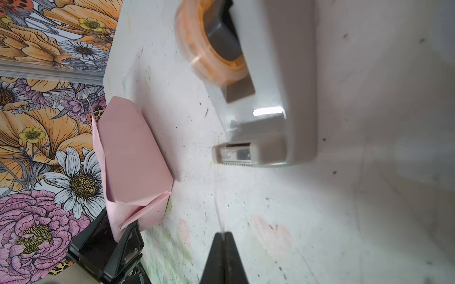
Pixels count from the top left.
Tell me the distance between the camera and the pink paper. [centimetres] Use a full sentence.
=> In this image, the depth of the pink paper is roughly 22.0 cm.
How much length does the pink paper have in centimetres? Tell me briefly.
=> At its longest, the pink paper measures roughly 23.4 cm.
